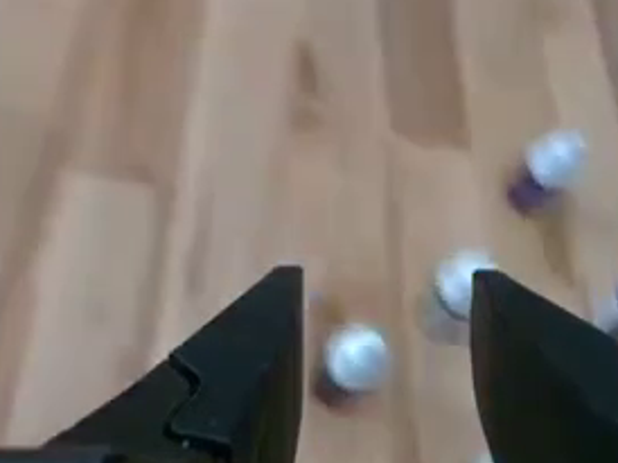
Q1. Planning a pinch grasp on the white cap at column 359, row 357: how wide is it? Report lengths in m.
A1. 0.021 m

Q2. how far is the small white-capped bottle at column 449, row 299 from the white cap at column 359, row 357 in real life
Report lengths in m.
A2. 0.050 m

